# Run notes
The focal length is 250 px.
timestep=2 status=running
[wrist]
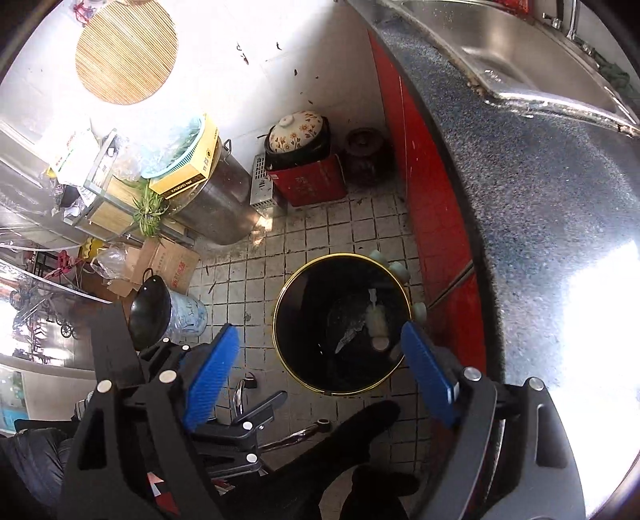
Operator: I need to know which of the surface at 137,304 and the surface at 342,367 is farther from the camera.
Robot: The surface at 137,304.
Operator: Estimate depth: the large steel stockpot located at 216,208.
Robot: Roughly 36.2 inches.
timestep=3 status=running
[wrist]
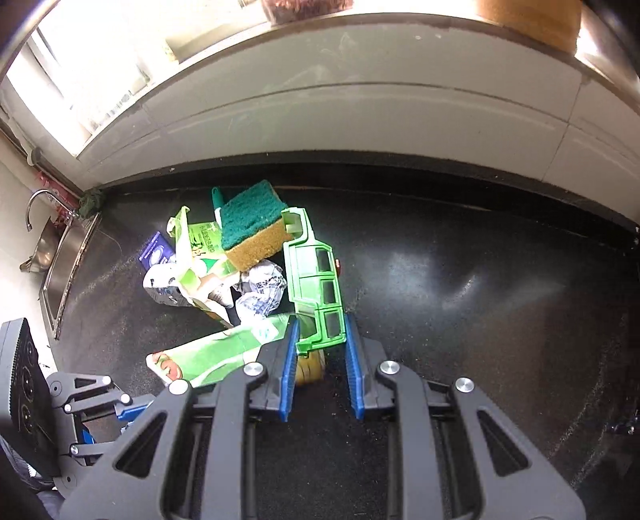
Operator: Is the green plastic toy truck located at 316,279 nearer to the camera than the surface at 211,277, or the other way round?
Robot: The green plastic toy truck located at 316,279.
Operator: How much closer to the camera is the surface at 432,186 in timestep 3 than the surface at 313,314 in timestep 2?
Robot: 14.4 inches.
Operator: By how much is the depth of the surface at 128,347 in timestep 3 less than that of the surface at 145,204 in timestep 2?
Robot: 20.6 inches.
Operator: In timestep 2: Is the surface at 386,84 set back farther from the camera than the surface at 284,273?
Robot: No.
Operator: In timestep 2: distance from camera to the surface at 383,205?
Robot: Roughly 38.6 inches.
